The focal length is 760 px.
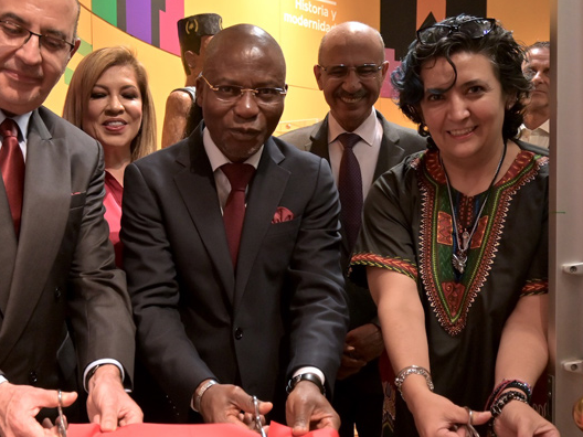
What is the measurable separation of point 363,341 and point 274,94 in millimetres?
827

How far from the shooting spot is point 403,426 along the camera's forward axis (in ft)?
6.50

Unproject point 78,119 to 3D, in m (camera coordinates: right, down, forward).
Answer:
(-0.75, -0.35, 2.63)

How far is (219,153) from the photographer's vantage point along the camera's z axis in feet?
6.79

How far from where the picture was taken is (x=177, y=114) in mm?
2951

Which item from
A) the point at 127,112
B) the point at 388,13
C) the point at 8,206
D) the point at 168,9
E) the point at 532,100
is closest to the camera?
the point at 8,206

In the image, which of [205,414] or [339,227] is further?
[339,227]

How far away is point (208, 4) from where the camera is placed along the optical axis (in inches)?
230

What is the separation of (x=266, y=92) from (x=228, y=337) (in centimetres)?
66

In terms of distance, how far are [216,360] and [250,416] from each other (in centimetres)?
31

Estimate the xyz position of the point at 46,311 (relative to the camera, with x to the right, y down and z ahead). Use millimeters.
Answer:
(-586, 224, 1776)

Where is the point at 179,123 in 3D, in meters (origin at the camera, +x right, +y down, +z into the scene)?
(-0.44, -0.37, 2.95)

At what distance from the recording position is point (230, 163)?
2088 mm

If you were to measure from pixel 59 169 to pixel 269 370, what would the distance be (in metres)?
0.75

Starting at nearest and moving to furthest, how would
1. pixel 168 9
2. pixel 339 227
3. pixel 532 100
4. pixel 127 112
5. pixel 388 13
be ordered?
pixel 339 227 → pixel 127 112 → pixel 532 100 → pixel 168 9 → pixel 388 13

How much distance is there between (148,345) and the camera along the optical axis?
73.7 inches

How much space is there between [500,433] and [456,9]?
7.53 m

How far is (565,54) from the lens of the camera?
1.85 m

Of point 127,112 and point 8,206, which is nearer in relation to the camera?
point 8,206

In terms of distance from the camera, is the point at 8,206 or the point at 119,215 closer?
the point at 8,206

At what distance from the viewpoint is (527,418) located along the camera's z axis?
5.75 ft

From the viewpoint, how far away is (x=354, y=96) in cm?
271

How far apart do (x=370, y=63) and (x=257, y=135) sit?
33.5 inches
